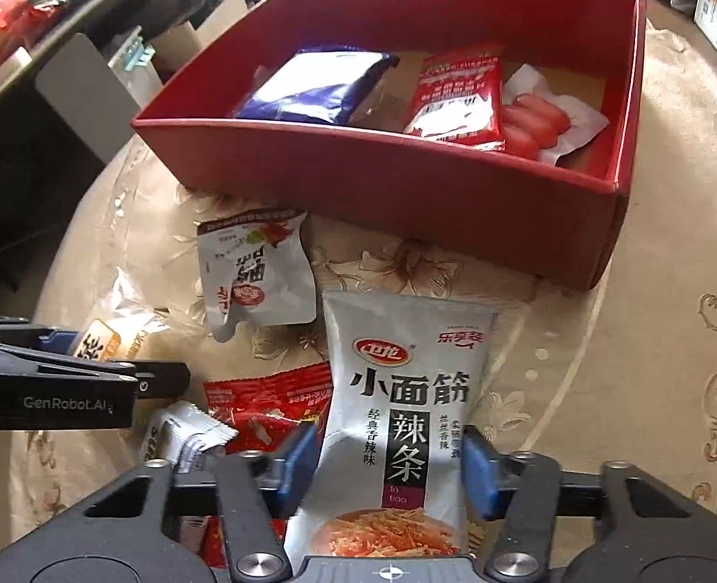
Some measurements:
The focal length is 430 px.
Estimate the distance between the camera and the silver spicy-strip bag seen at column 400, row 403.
5.4 inches
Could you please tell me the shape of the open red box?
Rectangular, with raised sides
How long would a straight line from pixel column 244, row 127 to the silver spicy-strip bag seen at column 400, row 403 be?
5.6 inches
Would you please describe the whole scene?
An open red box holding a few wrapped items sits on a surface covered with a beige, floral-patterned cloth. Several snack packets in silver, white and red lie in front of it, including a large one with Chinese writing and a picture of food. Black gripper jaws reach in from the bottom of the view, and another dark gripper is visible at the left.
